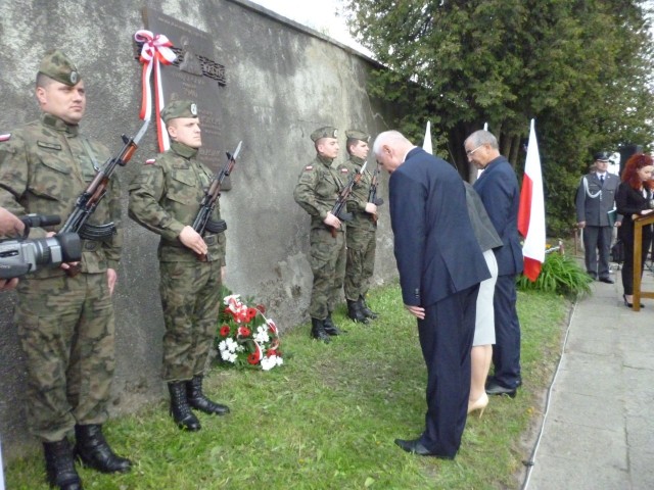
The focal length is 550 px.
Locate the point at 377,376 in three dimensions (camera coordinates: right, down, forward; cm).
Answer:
(40, 105, 435)

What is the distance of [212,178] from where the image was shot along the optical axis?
3.53 metres

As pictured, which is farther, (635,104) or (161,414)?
(635,104)

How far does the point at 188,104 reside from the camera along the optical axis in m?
3.32

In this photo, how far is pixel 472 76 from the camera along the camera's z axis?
7129 mm

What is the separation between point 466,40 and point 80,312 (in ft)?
20.3

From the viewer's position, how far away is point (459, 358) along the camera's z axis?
9.70 ft

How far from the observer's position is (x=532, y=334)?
5.60 m

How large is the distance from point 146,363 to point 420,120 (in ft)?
17.9

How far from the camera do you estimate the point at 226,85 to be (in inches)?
181

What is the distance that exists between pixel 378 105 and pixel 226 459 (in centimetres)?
583

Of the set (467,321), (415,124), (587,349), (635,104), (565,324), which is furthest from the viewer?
(635,104)

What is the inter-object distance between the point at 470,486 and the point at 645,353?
10.6 feet

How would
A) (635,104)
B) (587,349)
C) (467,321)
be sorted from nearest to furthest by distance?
(467,321) < (587,349) < (635,104)

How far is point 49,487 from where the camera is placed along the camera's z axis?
8.63 ft

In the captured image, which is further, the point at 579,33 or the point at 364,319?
the point at 579,33

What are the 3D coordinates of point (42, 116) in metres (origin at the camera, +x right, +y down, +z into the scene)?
(-1.39, -0.62, 2.66)

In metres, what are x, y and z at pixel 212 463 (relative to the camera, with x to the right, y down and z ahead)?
(-0.61, 1.16, 2.89)

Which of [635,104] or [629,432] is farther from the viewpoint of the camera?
[635,104]

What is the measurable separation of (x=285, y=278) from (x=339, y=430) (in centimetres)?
229

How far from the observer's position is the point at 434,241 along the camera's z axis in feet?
9.54

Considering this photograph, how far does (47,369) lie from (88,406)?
1.07ft

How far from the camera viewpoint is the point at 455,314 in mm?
2932
